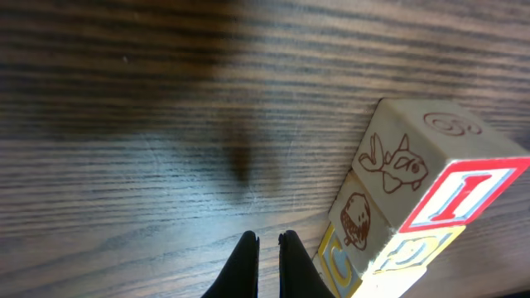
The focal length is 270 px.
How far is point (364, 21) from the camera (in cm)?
6.8
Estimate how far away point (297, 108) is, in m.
0.081
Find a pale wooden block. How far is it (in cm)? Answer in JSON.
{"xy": [436, 164], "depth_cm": 6.7}
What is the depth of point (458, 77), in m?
0.087
